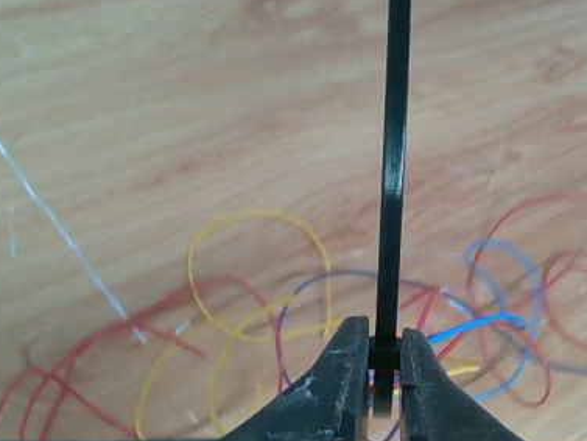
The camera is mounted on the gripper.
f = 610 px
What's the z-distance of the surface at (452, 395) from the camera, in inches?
3.7 inches, roughly.
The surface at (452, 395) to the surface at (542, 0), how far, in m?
Roughly 0.530 meters in a straight line.
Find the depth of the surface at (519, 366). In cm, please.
It's roughly 33.8 centimeters from the lens.
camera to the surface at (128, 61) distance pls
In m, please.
Roughly 0.408 meters from the viewpoint.
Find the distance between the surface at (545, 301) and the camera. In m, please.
The depth is 0.364 meters.
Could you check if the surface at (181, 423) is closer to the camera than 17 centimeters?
no
